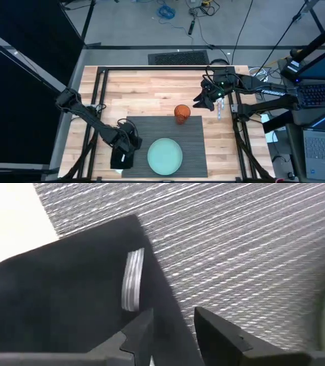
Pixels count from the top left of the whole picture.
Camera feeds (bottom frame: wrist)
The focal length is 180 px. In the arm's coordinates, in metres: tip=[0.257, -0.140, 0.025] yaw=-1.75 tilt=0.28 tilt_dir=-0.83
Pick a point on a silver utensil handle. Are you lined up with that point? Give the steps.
Silver utensil handle: at (133, 281)
Going straight down, the gripper lands at: (165, 304)
Error right in the picture ≈ -0.024 m
Error up in the picture ≈ 0.019 m
Picture right, in the arm's axes = (cos(yaw), sin(yaw)) = (cos(-1.75), sin(-1.75)) = (-0.178, -0.984)
Picture up, in the arm's axes = (-sin(yaw), cos(yaw)) = (0.984, -0.178)
Move = error right * picture right + error up * picture up = -0.024 * (-0.178, -0.984) + 0.019 * (0.984, -0.178) = (0.023, 0.020) m
New position = tip + move = (0.257, -0.140) + (0.023, 0.020) = (0.280, -0.120) m
Distance to move = sqrt(0.023^2 + 0.020^2) = 0.030 m
Lined up (within 0.02 m)? 0.030 >= 0.02, so no
